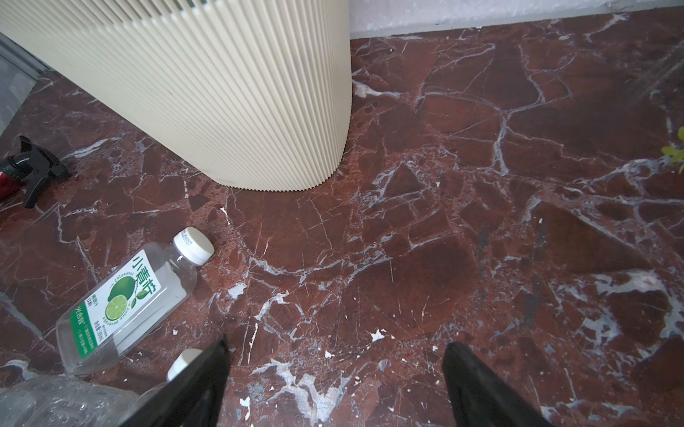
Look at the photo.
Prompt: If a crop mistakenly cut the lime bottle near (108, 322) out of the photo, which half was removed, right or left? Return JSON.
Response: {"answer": "left"}

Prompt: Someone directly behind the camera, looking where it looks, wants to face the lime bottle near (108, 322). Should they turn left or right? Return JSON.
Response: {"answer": "left"}

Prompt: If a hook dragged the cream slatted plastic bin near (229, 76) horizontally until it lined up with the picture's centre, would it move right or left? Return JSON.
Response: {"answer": "right"}

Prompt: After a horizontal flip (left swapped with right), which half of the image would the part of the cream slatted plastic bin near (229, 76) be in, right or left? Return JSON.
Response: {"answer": "right"}

